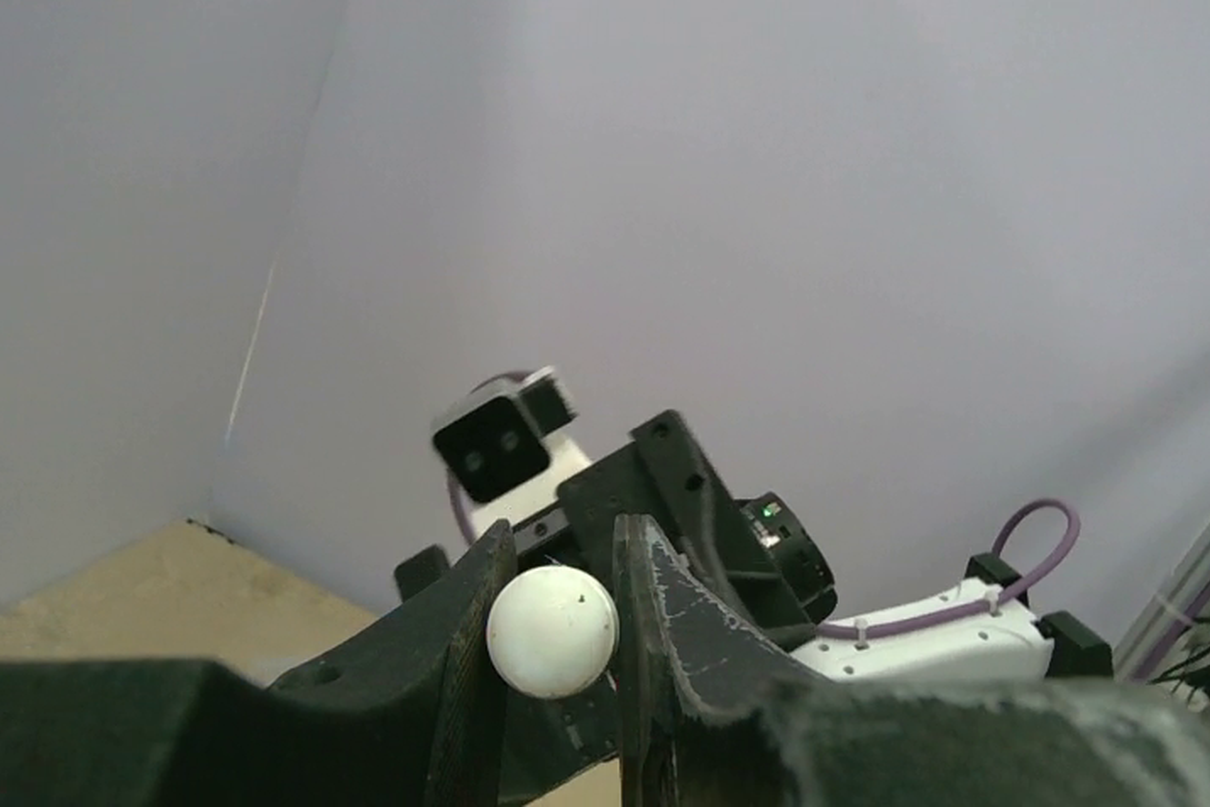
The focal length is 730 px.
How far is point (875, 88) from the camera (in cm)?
67.7
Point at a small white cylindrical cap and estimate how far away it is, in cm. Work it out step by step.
Position in the image: (554, 621)
Edge pixels: (552, 565), (552, 697)
Size in pixels = 697 - 565 = 132 px
Actual size: about 2.0 cm
Distance = focal length * actual size / size in pixels = 730 * 2.0 / 132 = 11.1 cm
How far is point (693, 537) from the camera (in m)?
0.252
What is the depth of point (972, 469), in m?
0.748
